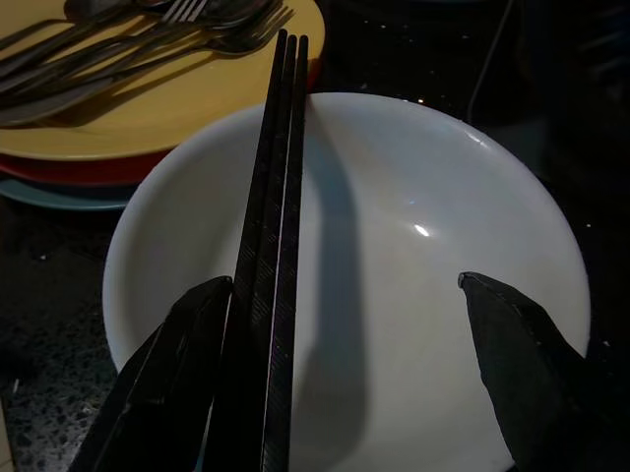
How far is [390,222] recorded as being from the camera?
0.181 metres

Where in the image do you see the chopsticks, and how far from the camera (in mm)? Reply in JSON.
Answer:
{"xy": [276, 196], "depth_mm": 120}

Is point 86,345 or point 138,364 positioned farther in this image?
point 86,345

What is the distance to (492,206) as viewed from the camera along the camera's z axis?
16.1 centimetres

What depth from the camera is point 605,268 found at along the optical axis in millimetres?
183

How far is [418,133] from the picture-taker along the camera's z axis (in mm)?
169

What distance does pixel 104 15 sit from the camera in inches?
9.77

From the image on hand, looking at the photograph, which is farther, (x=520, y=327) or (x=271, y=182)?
(x=271, y=182)

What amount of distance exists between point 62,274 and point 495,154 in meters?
0.196

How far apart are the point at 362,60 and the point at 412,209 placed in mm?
146

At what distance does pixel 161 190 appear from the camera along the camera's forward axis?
0.481 ft

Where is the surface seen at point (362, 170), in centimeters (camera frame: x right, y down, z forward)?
(2.2, -2.7, 18.1)

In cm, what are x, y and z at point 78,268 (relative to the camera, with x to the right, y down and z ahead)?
(-10.9, 1.9, 18.2)

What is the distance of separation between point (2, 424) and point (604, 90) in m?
0.261

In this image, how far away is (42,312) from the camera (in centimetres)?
17.1

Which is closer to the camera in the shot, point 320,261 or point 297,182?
point 297,182

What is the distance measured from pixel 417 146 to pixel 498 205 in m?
0.041

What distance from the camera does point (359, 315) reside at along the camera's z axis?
0.163 m
